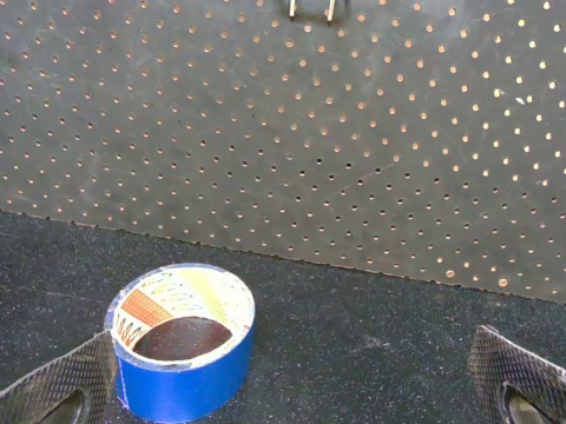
Seen from the camera, which is farther off, the surface at (210, 372) or the surface at (405, 232)?
Answer: the surface at (405, 232)
How far away does the surface at (284, 254) sit from the point where this was shot?
Answer: about 0.377 m
The surface at (77, 181) is how far from the camera?
Answer: about 0.375 m
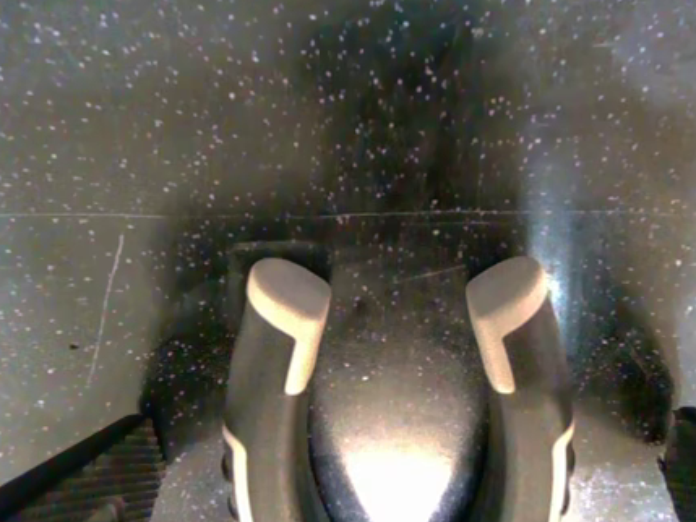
How far away does the surface at (304, 253) sit from the point where this was shot?
Answer: about 0.087 m
The surface at (497, 513) is how far from the camera?
Answer: about 0.091 m
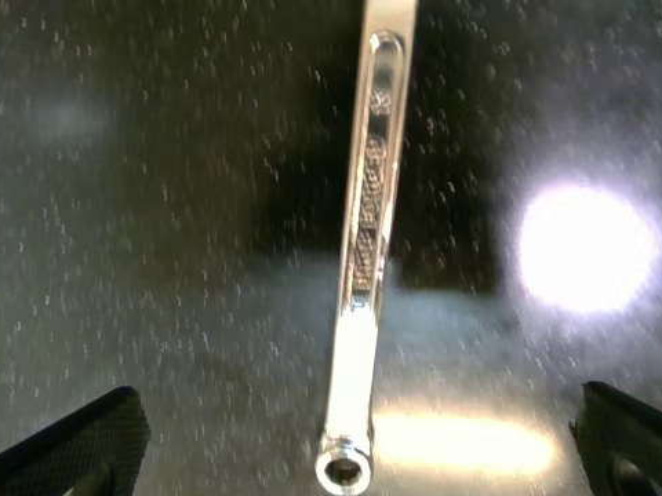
How far away does the surface at (510, 86) sit from the point where this was shot?
Answer: about 0.116 m
The surface at (339, 458) is how far from the camera?
Answer: about 0.158 m
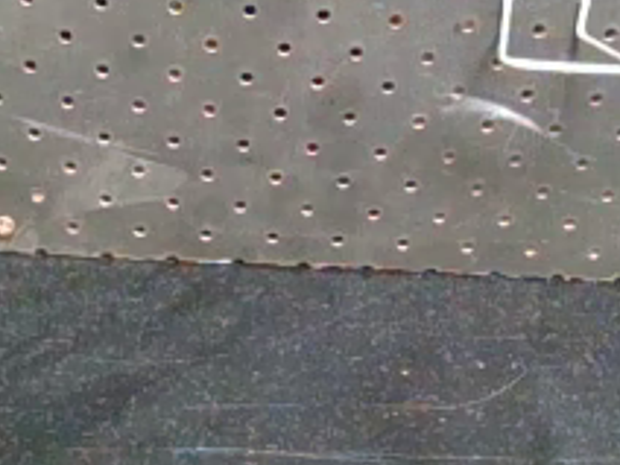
How far away does the surface at (492, 252) sit from the point where this was shot?
Answer: about 0.386 m
The surface at (296, 232) is how far from the camera?
Answer: about 0.379 m
